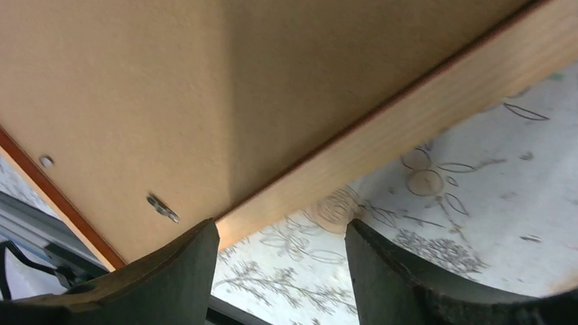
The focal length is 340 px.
Is the gripper's aim off the small metal clip at [163, 209] by no more than 5 cm? Yes or no? no
In the direction the gripper is pointing, how far off is the small metal clip at [163, 209]? 3.9 cm
